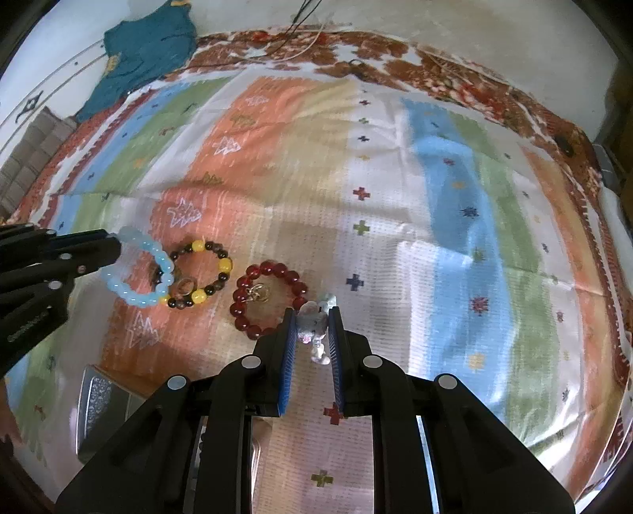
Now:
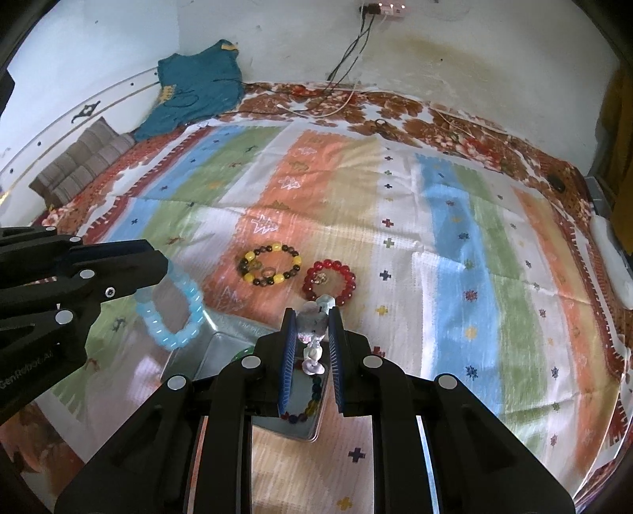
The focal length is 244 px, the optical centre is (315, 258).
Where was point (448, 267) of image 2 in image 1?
[450, 262]
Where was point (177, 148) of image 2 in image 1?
[114, 122]
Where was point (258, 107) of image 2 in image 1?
[210, 59]
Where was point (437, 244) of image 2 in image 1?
[435, 224]
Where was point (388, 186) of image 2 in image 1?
[363, 139]
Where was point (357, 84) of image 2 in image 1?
[328, 24]
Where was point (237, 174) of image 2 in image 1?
[166, 144]
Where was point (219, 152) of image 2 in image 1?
[154, 118]
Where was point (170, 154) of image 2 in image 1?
[106, 131]
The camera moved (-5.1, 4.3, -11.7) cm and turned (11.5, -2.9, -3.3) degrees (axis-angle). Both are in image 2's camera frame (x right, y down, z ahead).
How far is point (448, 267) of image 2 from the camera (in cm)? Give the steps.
In image 1: (450, 262)
Lens distortion: too large to triangulate
Depth by eye ~ 32.8 cm
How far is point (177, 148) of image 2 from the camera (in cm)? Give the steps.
In image 1: (114, 122)
Lens distortion: too large to triangulate
Depth by eye ~ 55.8 cm
